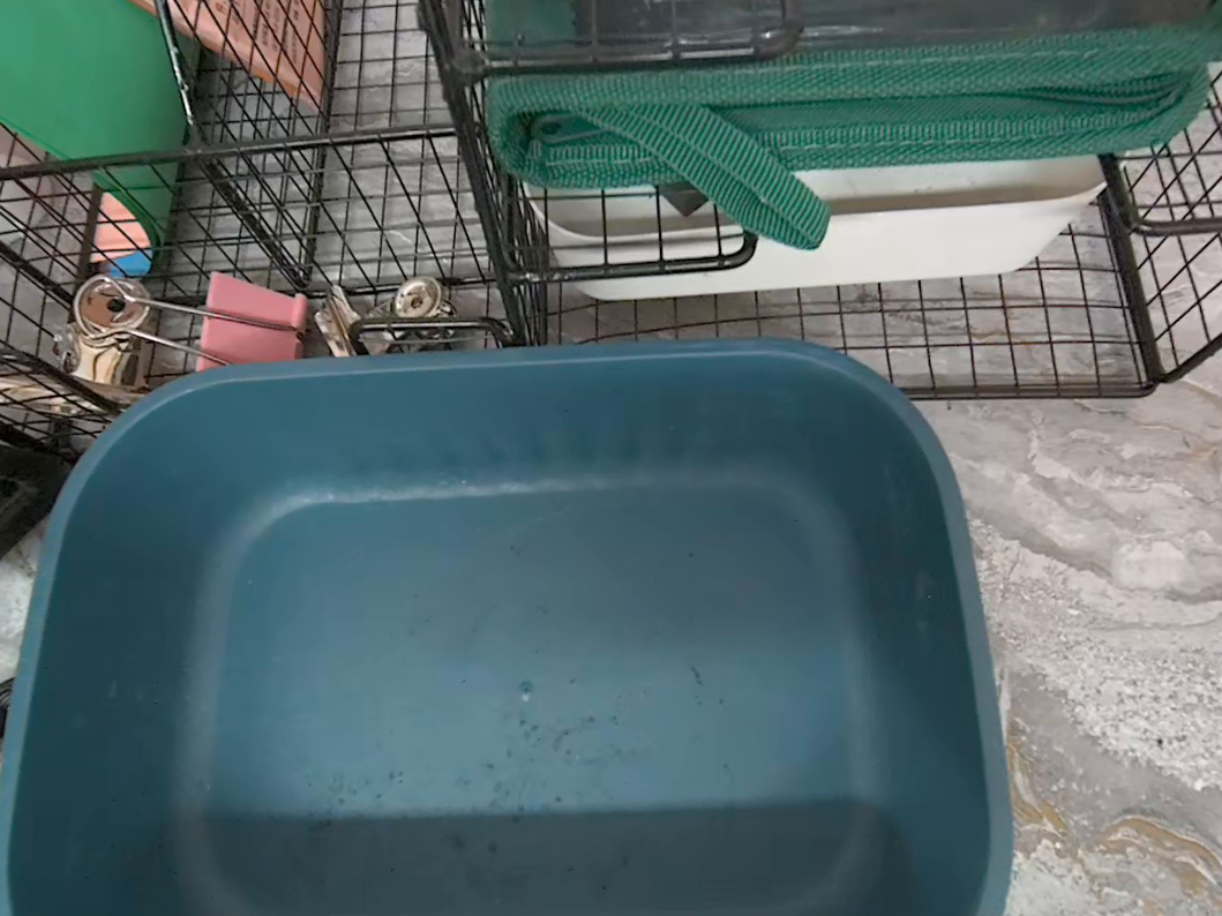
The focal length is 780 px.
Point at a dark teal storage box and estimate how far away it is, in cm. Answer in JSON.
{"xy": [503, 685], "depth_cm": 26.2}
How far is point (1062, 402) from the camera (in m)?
0.282
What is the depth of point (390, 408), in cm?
24.6
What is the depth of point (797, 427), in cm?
24.6
